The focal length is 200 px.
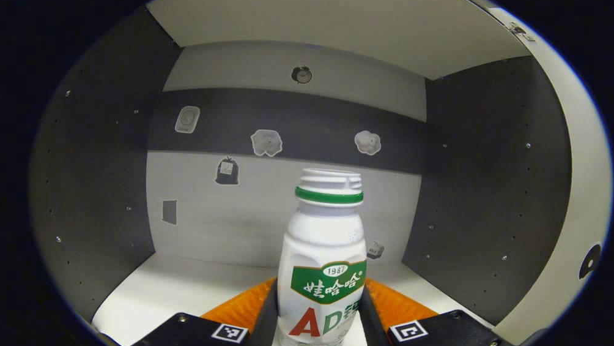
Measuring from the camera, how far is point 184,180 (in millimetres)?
271

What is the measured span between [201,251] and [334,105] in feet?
1.19

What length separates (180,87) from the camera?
0.821 feet

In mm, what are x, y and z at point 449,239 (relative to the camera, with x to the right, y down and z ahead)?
(220, 112, 226)

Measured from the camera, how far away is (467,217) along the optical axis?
0.20 meters

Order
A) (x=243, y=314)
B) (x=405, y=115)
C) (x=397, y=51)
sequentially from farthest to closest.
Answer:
(x=405, y=115) → (x=397, y=51) → (x=243, y=314)

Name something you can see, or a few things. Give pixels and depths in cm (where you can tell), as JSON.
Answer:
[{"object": "cabinet", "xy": [112, 169]}, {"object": "bottle", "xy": [324, 267], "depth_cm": 8.2}]

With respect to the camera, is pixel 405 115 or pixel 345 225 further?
pixel 405 115

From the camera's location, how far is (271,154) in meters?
0.29

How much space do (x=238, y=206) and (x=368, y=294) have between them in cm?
24.2

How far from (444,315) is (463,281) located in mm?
220

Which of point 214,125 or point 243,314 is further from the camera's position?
point 214,125

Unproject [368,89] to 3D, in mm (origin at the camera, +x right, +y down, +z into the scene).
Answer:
(102, -164, 296)

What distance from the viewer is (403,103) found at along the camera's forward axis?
1.010 ft

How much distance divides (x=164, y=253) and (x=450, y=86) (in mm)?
634

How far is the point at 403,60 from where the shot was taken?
266mm

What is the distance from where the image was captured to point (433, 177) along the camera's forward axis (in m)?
0.29

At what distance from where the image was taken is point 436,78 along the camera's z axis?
0.924 feet
